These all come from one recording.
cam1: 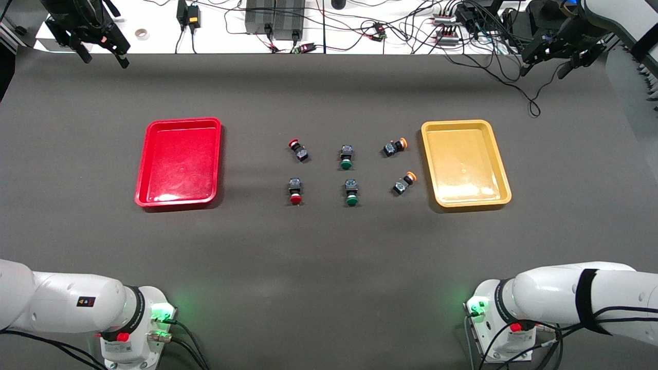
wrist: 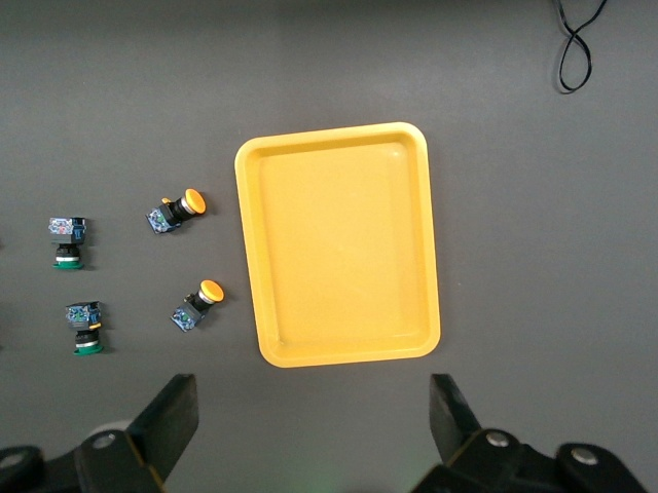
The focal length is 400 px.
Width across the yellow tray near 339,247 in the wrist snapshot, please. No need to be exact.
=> 267 mm
